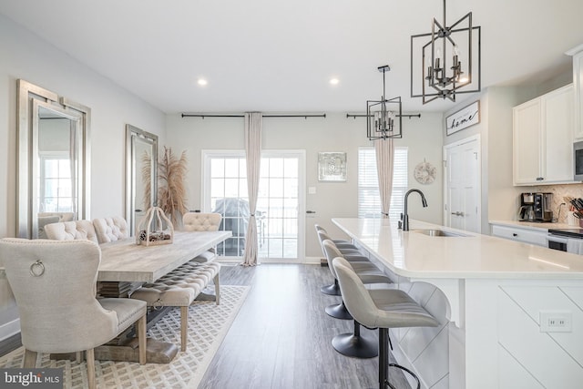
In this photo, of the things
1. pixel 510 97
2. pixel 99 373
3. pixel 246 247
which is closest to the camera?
pixel 99 373

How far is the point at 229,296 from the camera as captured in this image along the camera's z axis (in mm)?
3732

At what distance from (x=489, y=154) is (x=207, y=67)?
3.89 metres

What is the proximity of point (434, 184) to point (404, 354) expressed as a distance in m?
4.12

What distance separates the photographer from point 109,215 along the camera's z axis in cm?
406

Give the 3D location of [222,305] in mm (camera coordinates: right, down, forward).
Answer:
(-753, 1216, 3412)

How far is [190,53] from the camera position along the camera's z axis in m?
3.34

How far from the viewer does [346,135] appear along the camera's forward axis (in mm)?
5668

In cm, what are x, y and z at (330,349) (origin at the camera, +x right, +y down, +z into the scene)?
(31, 123, 248)

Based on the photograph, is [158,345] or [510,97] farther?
[510,97]

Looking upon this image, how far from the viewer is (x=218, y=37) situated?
3002 millimetres

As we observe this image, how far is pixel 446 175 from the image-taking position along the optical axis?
18.1ft

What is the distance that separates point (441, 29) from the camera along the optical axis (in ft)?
5.73

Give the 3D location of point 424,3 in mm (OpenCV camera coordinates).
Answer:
(1040, -1501, 2447)

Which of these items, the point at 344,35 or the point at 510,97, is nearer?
the point at 344,35

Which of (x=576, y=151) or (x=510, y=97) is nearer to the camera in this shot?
(x=576, y=151)

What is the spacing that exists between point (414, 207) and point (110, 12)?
515cm

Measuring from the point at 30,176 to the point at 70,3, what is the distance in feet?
5.02

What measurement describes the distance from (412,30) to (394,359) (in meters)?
2.81

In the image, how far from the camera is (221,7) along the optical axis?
2.52m

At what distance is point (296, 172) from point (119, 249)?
357 centimetres

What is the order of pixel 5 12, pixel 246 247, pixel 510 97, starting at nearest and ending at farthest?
pixel 5 12 < pixel 510 97 < pixel 246 247

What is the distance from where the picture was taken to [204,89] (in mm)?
4504
